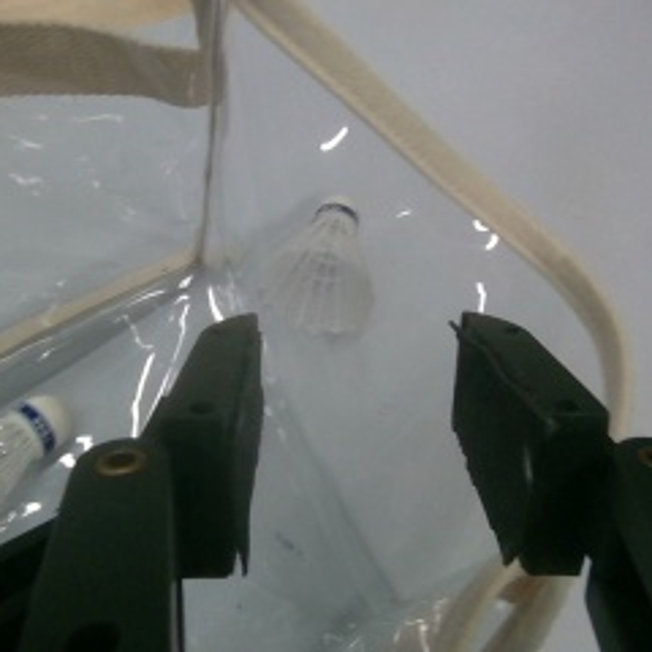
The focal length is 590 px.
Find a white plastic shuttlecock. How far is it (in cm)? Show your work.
Pixel: (319, 286)
Edge pixels: (294, 240), (371, 308)
Apparent span = √((371 - 294)² + (308 - 240)²) = 103 px
Physical span ≈ 6.1 cm
Depth = focal length · physical span / apparent span = 590 · 6.1 / 103 = 34.9 cm
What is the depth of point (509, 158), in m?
0.416
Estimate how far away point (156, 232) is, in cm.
32.7
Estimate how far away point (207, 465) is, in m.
0.074
